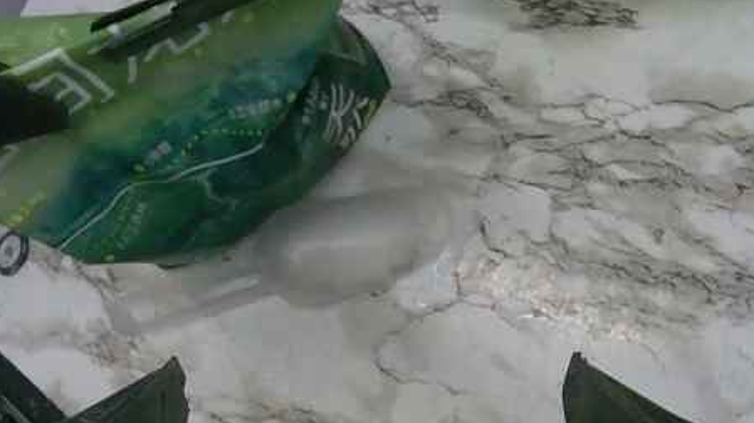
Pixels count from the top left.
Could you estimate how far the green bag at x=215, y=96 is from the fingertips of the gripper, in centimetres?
20 centimetres
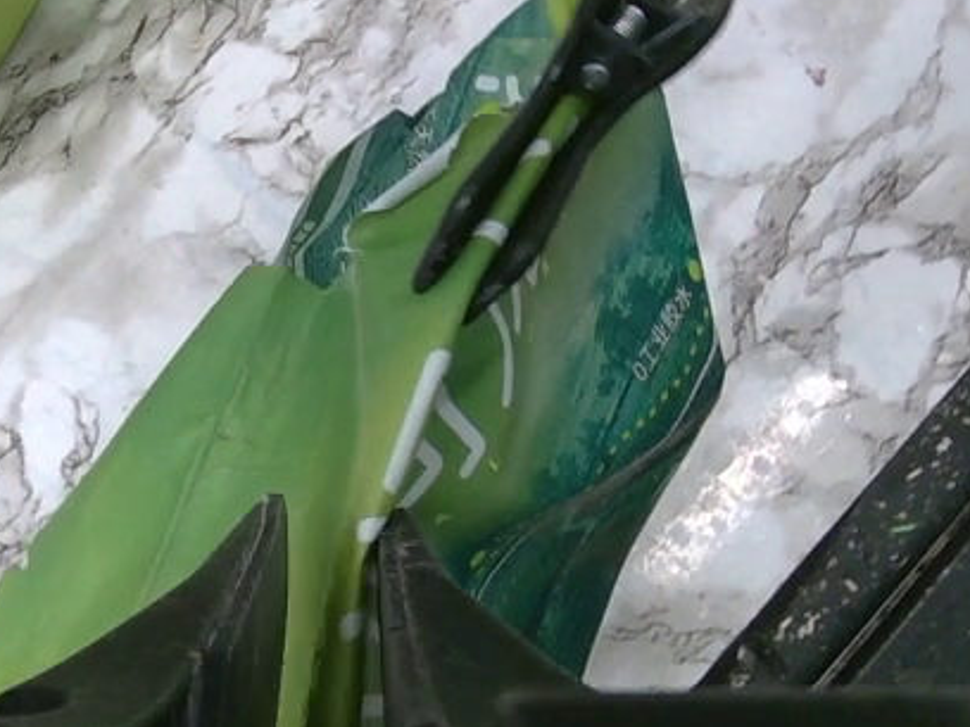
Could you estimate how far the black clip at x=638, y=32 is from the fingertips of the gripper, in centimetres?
9 centimetres
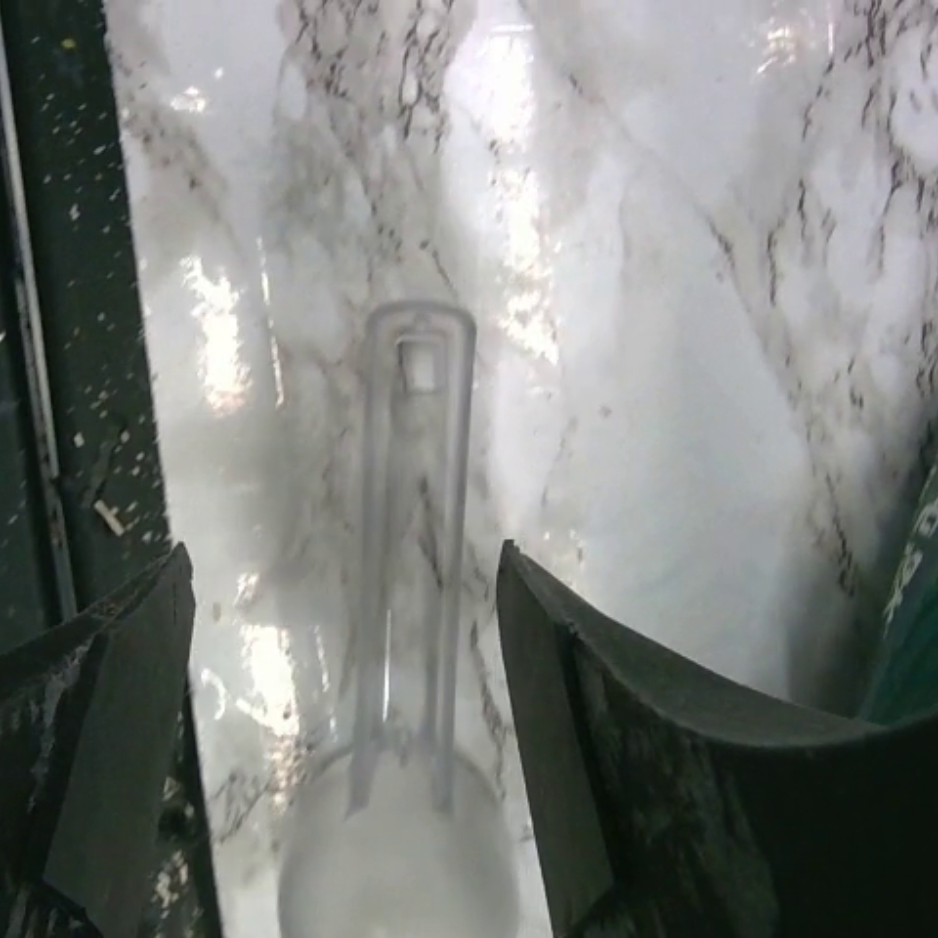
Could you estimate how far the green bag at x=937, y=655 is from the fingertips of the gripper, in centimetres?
11 centimetres
